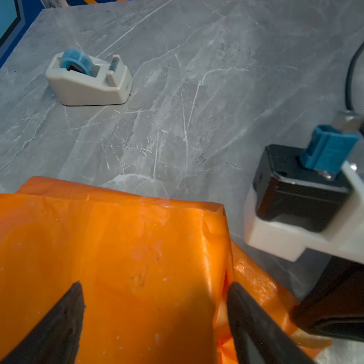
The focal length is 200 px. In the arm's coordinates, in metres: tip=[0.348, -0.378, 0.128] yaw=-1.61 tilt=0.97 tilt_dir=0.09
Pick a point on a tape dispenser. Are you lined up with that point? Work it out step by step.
Tape dispenser: at (89, 82)
Spot straight below the gripper: (165, 294)
Gap right in the picture ≈ -0.110 m
Gap up in the picture ≈ 0.247 m
Picture right, in the arm's axes = (cos(yaw), sin(yaw)) = (cos(-1.61), sin(-1.61)) = (-0.039, -0.999)
Picture up, in the arm's axes = (-sin(yaw), cos(yaw)) = (0.999, -0.039)
Move = gap right * picture right + gap up * picture up = -0.110 * (-0.039, -0.999) + 0.247 * (0.999, -0.039) = (0.251, 0.100) m
Goal = tip + move = (0.348, -0.378) + (0.251, 0.100) = (0.599, -0.278) m
Distance to move = sqrt(0.251^2 + 0.100^2) = 0.270 m
Lined up (within 0.02 m)? 0.270 >= 0.02, so no
